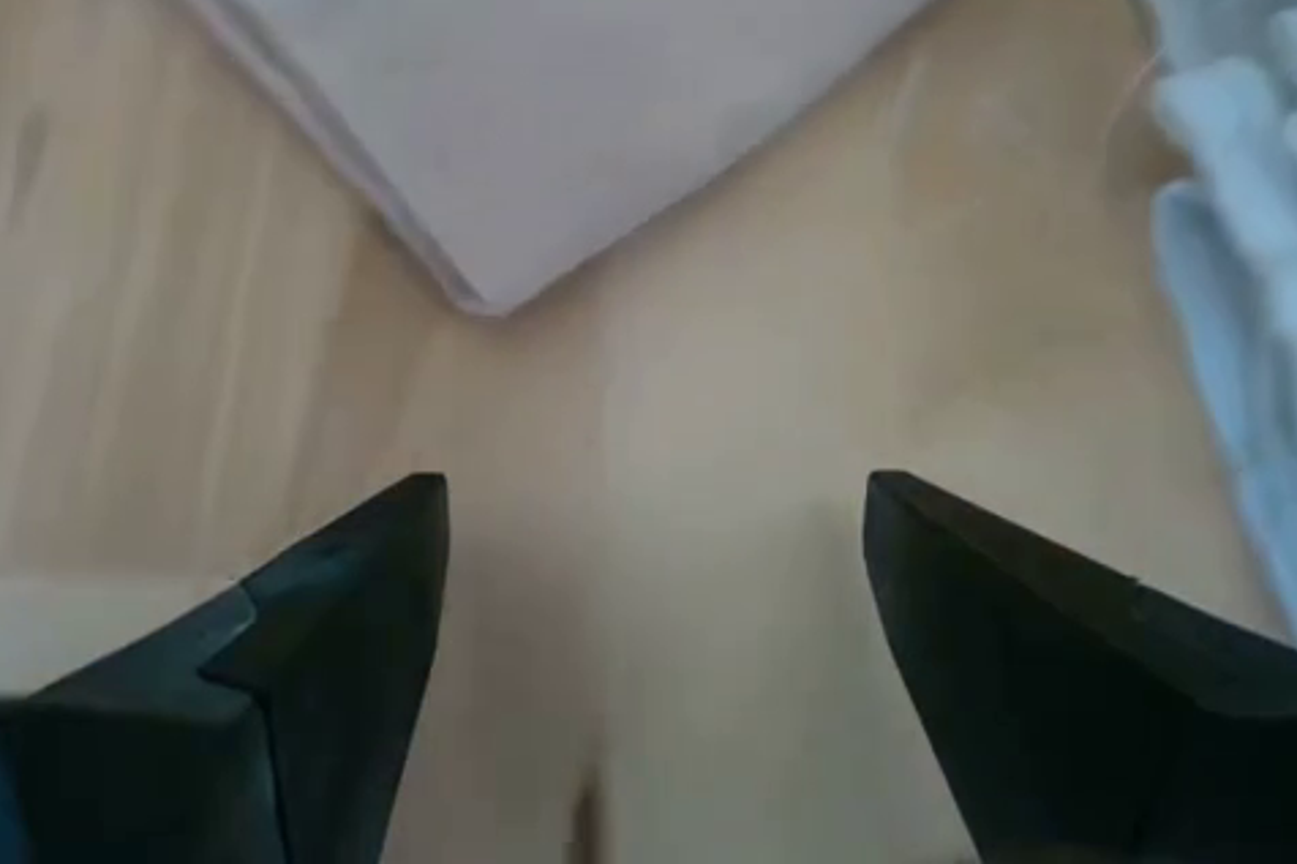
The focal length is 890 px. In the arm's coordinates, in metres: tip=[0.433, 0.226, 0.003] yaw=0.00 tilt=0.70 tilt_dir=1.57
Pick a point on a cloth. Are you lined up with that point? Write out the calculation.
Cloth: at (538, 44)
Spot straight below the gripper: (665, 534)
Offset right in the image ≈ -0.018 m
Offset up in the image ≈ 0.073 m
Image right, in the arm's axes = (cos(yaw), sin(yaw)) = (cos(0.00), sin(0.00)) = (1.000, 0.000)
Image up, in the arm's axes = (-sin(yaw), cos(yaw)) = (0.000, 1.000)
Move = offset right · image right + offset up · image up = -0.018 · (1.000, 0.000) + 0.073 · (0.000, 1.000) = (-0.018, 0.073) m
Goal = tip + move = (0.433, 0.226) + (-0.018, 0.073) = (0.415, 0.299) m
Distance to move = √((-0.018)² + 0.073²) = 0.075 m
Lined up (within 0.02 m)? 0.075 ≥ 0.02, so no
